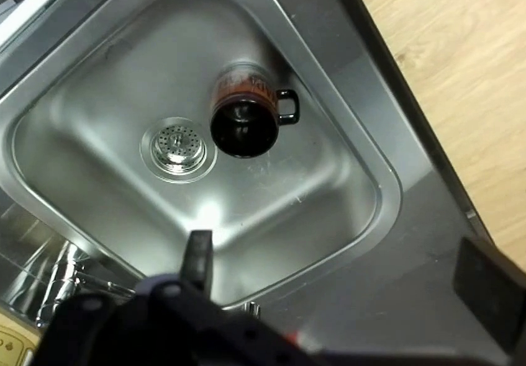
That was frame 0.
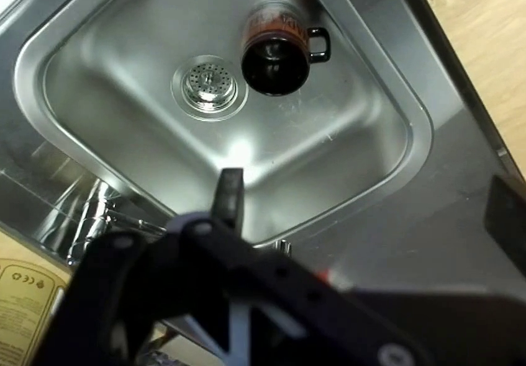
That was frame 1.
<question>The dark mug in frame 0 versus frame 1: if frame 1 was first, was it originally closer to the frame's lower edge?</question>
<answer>no</answer>
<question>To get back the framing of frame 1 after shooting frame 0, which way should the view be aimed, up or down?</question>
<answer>down</answer>
